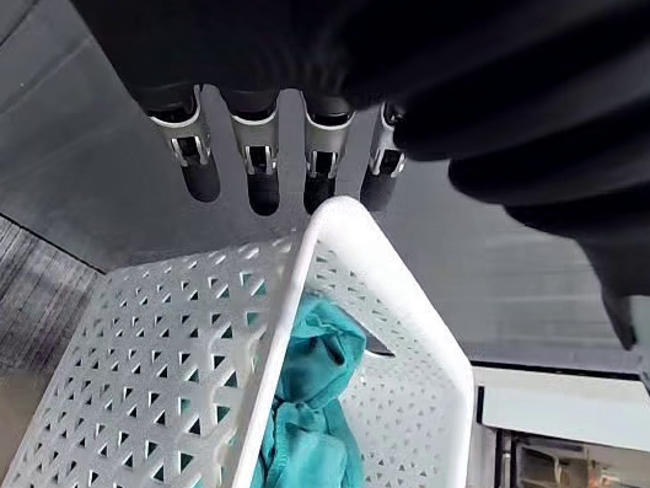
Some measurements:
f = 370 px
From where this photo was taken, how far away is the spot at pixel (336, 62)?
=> 6.7 cm
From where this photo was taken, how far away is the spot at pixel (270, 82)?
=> 7.8 cm
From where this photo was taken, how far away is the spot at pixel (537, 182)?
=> 6.1 cm
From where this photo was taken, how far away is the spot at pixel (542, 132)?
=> 5.5 cm
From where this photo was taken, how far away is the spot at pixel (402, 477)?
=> 27.1 cm
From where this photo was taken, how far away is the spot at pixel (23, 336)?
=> 57.9 cm
